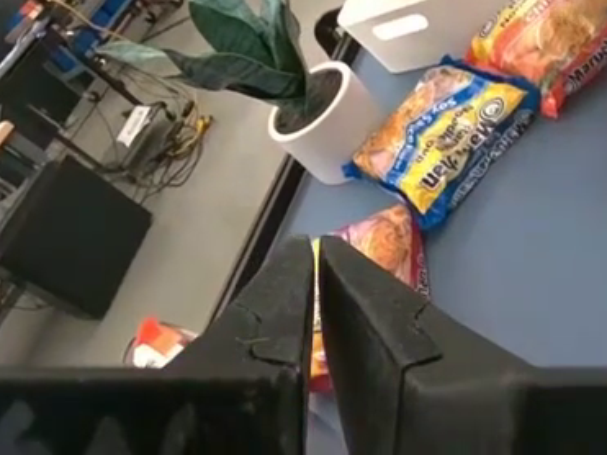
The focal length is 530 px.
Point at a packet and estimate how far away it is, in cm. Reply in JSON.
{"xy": [463, 117], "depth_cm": 41.0}
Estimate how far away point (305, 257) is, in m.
0.093
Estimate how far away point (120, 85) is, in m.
3.581
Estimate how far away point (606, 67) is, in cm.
37.8
